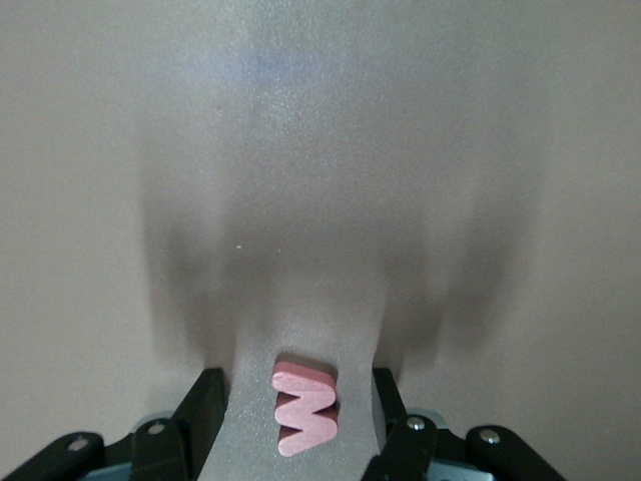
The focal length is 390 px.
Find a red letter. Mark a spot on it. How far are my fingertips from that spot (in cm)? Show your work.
Where the fingertips would meet: at (297, 383), depth ≈ 16.4 cm
Red letter: at (303, 406), depth ≈ 14.7 cm
Ahead = object depth - fingertip depth = 14.7 - 16.4 = -1.7 cm
Right of the fingertips ≈ 0.4 cm
Down from the fingertips ≈ 0.3 cm
Distance = sqrt(ahead^2 + right^2 + down^2) = sqrt((-1.7)^2 + 0.4^2 + 0.3^2) = 1.8 cm
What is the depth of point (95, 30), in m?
0.13
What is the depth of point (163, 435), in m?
0.11
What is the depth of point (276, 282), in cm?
14.7
